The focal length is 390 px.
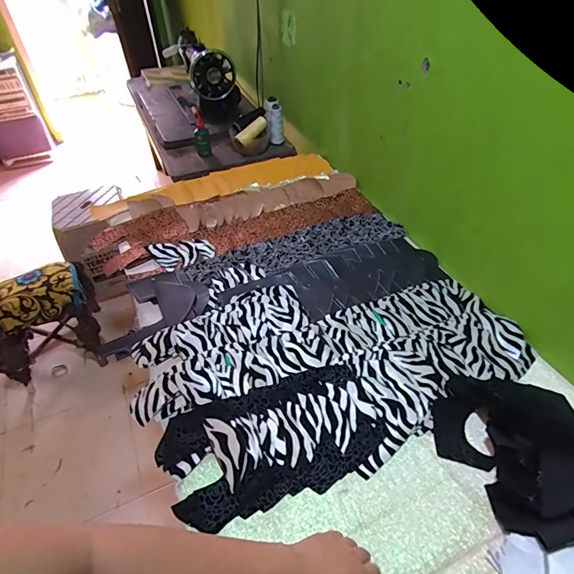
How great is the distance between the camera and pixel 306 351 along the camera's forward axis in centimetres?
65.3

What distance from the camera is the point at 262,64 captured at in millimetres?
1391

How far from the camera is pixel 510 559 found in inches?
17.55

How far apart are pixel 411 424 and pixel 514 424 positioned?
0.442 ft

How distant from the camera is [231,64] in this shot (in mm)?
1257

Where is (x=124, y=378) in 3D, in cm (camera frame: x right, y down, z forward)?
(-64.3, 36.2, 152.2)

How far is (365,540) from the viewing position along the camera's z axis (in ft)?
1.569

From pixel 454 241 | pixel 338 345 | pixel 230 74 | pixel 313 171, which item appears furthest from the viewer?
pixel 230 74

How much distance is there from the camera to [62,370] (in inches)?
60.95

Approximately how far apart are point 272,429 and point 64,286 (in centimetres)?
113.5

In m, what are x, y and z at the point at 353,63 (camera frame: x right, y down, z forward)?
(0.155, -0.524, 0.903)

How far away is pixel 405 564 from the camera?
461 mm

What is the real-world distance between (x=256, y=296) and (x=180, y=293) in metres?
0.153

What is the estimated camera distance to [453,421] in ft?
1.878

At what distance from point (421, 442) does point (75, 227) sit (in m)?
1.493

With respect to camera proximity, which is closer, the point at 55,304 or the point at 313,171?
the point at 313,171

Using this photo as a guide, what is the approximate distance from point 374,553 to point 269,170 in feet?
3.097

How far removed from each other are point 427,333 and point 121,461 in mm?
1116

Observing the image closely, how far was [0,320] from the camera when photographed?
1.309 meters

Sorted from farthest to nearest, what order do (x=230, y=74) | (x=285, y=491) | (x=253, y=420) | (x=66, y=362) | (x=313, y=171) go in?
(x=66, y=362)
(x=230, y=74)
(x=313, y=171)
(x=253, y=420)
(x=285, y=491)

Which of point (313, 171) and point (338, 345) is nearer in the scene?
point (338, 345)

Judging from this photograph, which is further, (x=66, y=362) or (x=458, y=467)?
(x=66, y=362)

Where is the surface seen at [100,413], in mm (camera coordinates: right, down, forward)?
(-704, 477, 1453)
